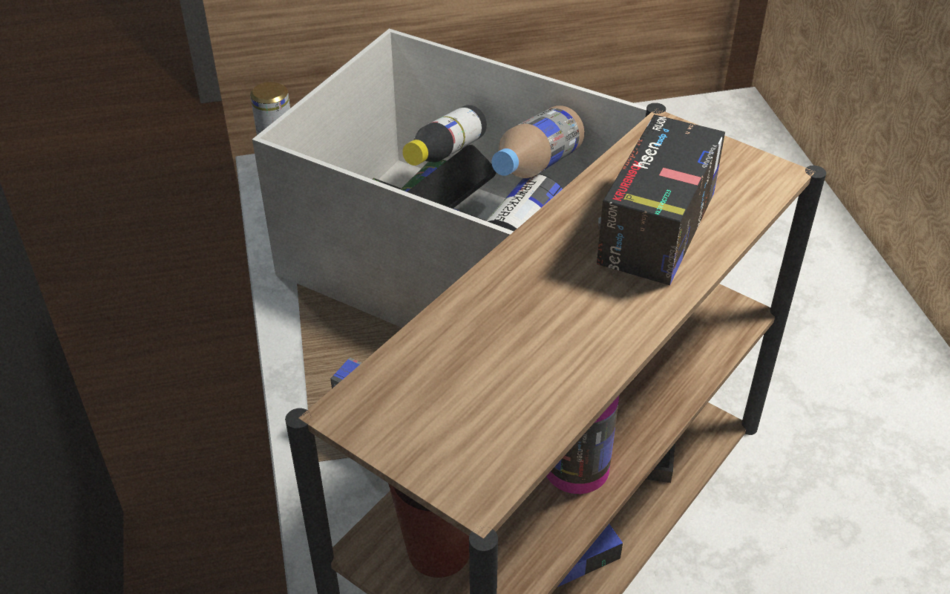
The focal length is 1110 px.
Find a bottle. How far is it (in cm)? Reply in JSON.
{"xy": [446, 136], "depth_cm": 141.5}
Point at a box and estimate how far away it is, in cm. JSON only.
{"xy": [659, 199], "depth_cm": 89.5}
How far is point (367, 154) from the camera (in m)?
1.579
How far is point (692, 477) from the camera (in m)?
1.231
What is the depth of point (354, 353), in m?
1.380
